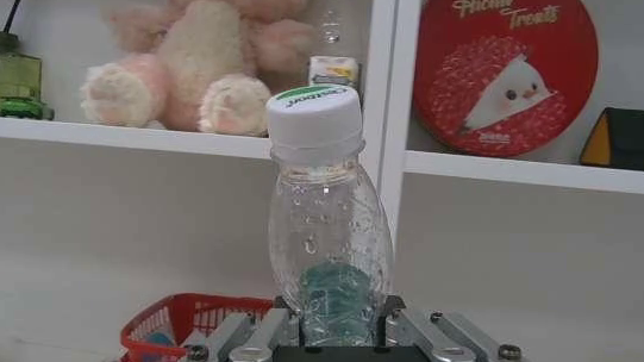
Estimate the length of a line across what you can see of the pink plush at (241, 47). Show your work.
Actual span ~ 21.4 cm
Edge pixels: (132, 7), (301, 69)
Span in the image = sqrt((301 - 132)**2 + (69 - 7)**2) = 180 px
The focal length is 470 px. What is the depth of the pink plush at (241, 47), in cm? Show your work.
Depth = focal length * actual span / span in the image = 470 * 21.4 / 180 = 55.9 cm
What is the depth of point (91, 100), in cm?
45.0
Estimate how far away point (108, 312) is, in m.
0.703
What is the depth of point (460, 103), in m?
0.540
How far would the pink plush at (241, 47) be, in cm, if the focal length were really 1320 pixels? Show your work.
Depth = focal length * actual span / span in the image = 1320 * 21.4 / 180 = 156.9 cm
